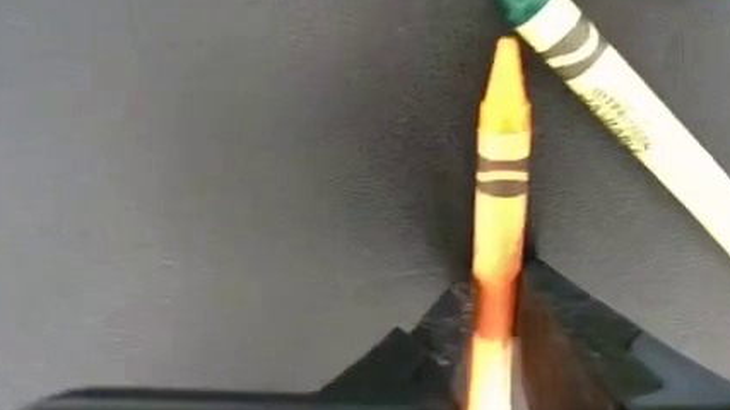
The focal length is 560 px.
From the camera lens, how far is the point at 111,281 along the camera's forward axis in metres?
0.110

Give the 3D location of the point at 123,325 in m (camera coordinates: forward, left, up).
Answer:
(0.114, 0.046, -0.023)

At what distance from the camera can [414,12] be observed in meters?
0.081

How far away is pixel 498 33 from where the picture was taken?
0.080m

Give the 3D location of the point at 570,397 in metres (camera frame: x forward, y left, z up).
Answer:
(0.066, -0.025, -0.024)

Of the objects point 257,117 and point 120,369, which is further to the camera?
point 120,369

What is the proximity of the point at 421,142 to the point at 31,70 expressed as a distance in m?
0.063

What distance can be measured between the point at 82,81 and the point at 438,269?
6.7 centimetres

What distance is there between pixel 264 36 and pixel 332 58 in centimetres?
1.1

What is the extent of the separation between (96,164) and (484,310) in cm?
7.0

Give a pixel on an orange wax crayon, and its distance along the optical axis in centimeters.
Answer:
[498, 197], 8.4 centimeters

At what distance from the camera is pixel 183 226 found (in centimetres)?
10.3

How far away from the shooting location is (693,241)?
92 millimetres

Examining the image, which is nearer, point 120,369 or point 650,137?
point 650,137

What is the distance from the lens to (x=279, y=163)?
0.312ft

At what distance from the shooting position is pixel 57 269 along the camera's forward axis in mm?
110

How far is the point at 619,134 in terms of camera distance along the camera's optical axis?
0.081 metres
